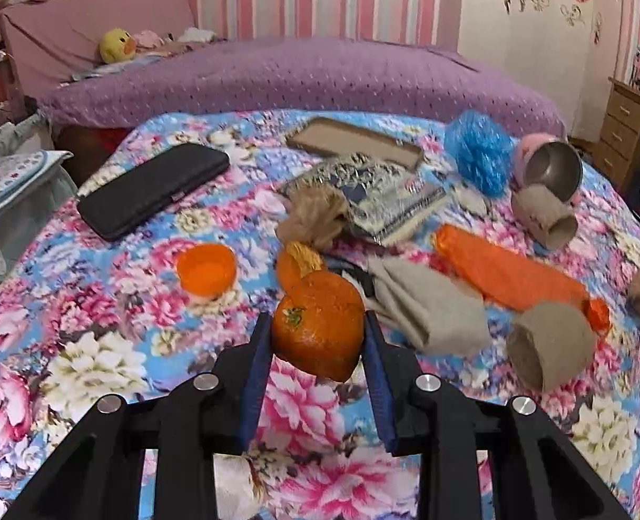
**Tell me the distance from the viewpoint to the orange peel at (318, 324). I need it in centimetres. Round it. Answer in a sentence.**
Along the camera's viewing axis, the orange peel at (318, 324) is 11 centimetres out.

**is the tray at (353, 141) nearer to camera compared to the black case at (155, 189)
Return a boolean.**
False

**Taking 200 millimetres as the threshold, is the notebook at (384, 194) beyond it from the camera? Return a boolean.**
True

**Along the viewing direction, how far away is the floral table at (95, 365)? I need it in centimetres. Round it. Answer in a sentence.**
In this image, the depth of the floral table at (95, 365) is roughly 14 centimetres.

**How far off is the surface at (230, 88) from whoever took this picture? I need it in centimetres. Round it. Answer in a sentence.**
In this image, the depth of the surface at (230, 88) is roughly 87 centimetres.

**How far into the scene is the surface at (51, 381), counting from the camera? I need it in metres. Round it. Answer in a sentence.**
In this image, the depth of the surface at (51, 381) is roughly 0.13 metres.

